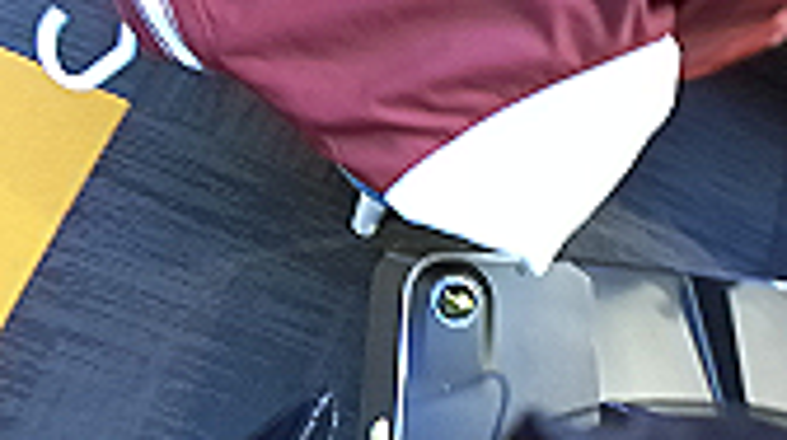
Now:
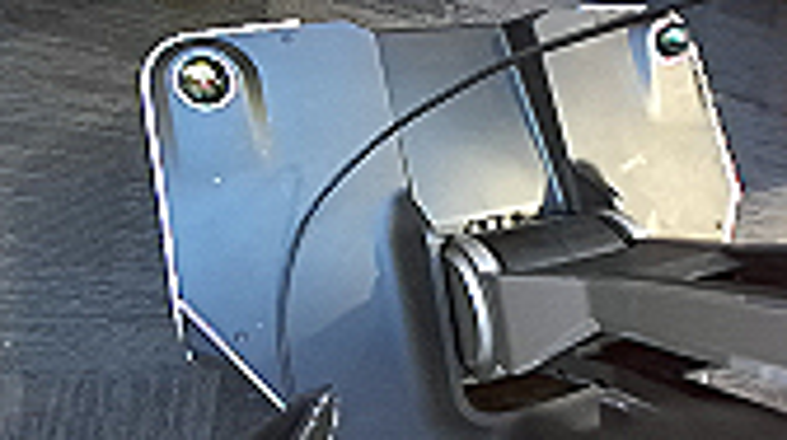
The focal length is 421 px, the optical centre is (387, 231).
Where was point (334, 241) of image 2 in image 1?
out of view
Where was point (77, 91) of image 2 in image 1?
[298, 227]
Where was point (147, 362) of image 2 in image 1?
out of view
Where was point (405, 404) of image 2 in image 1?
out of view
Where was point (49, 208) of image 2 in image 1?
[248, 318]
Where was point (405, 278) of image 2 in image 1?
out of view
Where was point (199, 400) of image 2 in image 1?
out of view
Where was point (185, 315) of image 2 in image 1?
out of view
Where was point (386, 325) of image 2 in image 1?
out of view
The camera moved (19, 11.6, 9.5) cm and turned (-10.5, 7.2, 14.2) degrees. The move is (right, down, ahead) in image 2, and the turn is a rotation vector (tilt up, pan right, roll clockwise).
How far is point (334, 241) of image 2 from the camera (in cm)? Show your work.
Same point in image 1: out of view, so can't triangulate
Depth ≈ 39.9 cm
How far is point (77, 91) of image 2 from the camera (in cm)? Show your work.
Same point in image 1: (298, 227)
Lens distortion: small
Corrected for the turn = (298, 227) rotated by (10.5, -7.2, -14.2) degrees = (232, 178)
Shift in x = 232 - 77 = 155 px
Pixels from centre = 232 - 387 = -155 px
Depth = (focal length · move right - pixels from centre · move ahead) / shift = (421 · 19 - (-155) · 9.5) / 155 = (7999 - (-1472.5)) / 155 = 9471.5 / 155 = 61.1 cm
